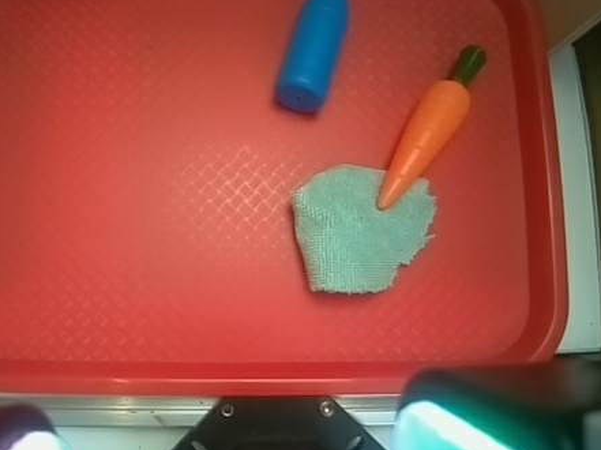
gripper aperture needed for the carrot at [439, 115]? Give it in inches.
Approx. 1 in.
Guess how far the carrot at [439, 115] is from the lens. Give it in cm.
Approx. 28 cm.
